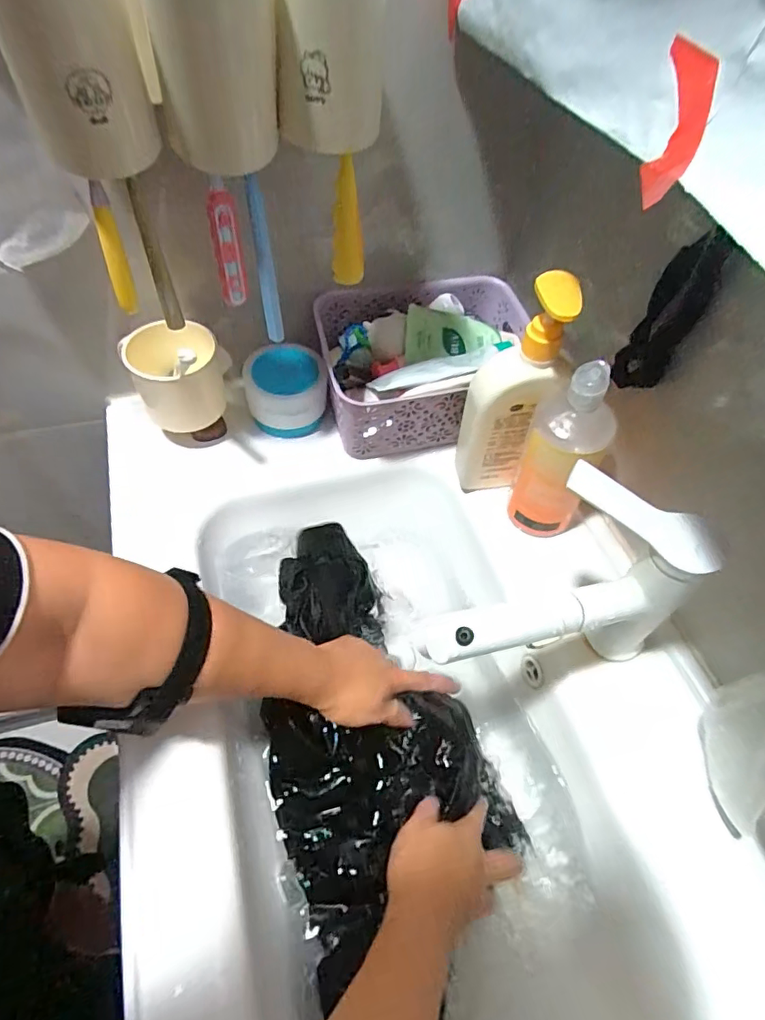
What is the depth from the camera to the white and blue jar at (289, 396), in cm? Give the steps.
Edges: (284, 343), (284, 438)
True size across the view ≈ 10.7 cm
Apparent size = 438 - 343 = 95 px
Focal length ≈ 530 px
Distance from the camera = focal length · true size / apparent size = 530 · 10.7 / 95 = 59.7 cm
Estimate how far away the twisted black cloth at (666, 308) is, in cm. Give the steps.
Edges: (722, 228), (631, 389)
True size across the view ≈ 14.3 cm
Apparent size = √((722 - 631)² + (389 - 228)²) = 185 px
Distance from the camera = focal length · true size / apparent size = 530 · 14.3 / 185 = 41.0 cm
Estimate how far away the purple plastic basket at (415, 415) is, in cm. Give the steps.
Edges: (313, 317), (528, 317)
True size across the view ≈ 24.7 cm
Apparent size = 528 - 313 = 215 px
Distance from the camera = focal length · true size / apparent size = 530 · 24.7 / 215 = 60.9 cm
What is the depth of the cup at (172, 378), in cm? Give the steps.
Edges: (186, 321), (185, 434)
True size across the view ≈ 11.4 cm
Apparent size = √((186 - 185)² + (434 - 321)²) = 113 px
Distance from the camera = focal length · true size / apparent size = 530 · 11.4 / 113 = 53.5 cm
